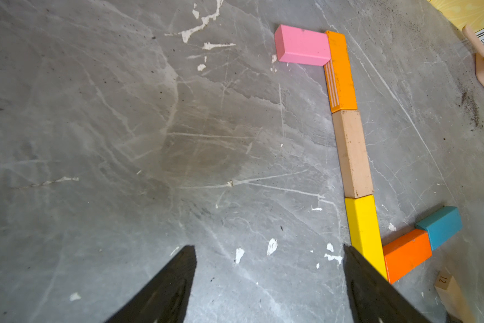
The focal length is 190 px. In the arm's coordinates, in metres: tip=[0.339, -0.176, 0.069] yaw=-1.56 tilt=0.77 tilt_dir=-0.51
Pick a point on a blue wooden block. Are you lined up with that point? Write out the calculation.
Blue wooden block: at (442, 223)
Spot straight below the gripper: (232, 231)
Gap right in the image: about 0.287 m
Gap up in the image: about -0.015 m (measured parallel to the ground, though from here the point appears above the landing spot)
Image right, in the arm's axes = (cos(yaw), sin(yaw)) = (cos(-1.56), sin(-1.56)) = (0.011, -1.000)
Image up, in the arm's axes = (-sin(yaw), cos(yaw)) = (1.000, 0.011)
Move = gap right * image right + gap up * image up = 0.287 * (0.011, -1.000) + (-0.015) * (1.000, 0.011) = (-0.012, -0.287) m
Target = tip + move = (0.339, -0.176) + (-0.012, -0.287) = (0.327, -0.463) m
Distance to move = sqrt((-0.012)^2 + (-0.287)^2) = 0.287 m
Lined up (within 0.02 m)? 0.287 >= 0.02, so no
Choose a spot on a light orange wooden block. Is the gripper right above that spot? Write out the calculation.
Light orange wooden block: at (348, 131)
Spot straight below the gripper: (232, 231)
Gap right in the image: about 0.121 m
Gap up in the image: about 0.088 m
Image right, in the arm's axes = (cos(yaw), sin(yaw)) = (cos(-1.56), sin(-1.56)) = (0.011, -1.000)
Image up, in the arm's axes = (-sin(yaw), cos(yaw)) = (1.000, 0.011)
Move = gap right * image right + gap up * image up = 0.121 * (0.011, -1.000) + 0.088 * (1.000, 0.011) = (0.089, -0.120) m
Target = tip + move = (0.339, -0.176) + (0.089, -0.120) = (0.428, -0.296) m
Distance to move = sqrt(0.089^2 + (-0.120)^2) = 0.149 m
Lined up (within 0.02 m)? 0.149 >= 0.02, so no
